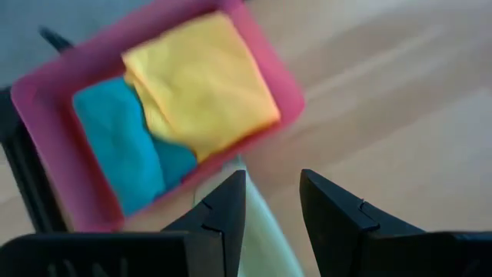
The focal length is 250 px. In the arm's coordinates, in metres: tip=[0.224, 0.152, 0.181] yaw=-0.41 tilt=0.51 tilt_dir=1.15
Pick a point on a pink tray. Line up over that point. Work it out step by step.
Pink tray: pixel (264, 69)
Where the gripper would land: (257, 182)
Error right in the picture ≈ 0.010 m
Error up in the picture ≈ 0.135 m
Picture right, in the arm's axes = (cos(yaw), sin(yaw)) = (cos(-0.41), sin(-0.41)) = (0.917, -0.399)
Picture up, in the arm's axes = (-sin(yaw), cos(yaw)) = (0.399, 0.917)
Move = error right × picture right + error up × picture up = 0.010 × (0.917, -0.399) + 0.135 × (0.399, 0.917) = (0.063, 0.120) m
New position = tip + move = (0.224, 0.152) + (0.063, 0.120) = (0.287, 0.272) m
Length of the move = √(0.063² + 0.120²) = 0.136 m
Already lined up (within 0.02 m)? 0.136 ≥ 0.02, so no
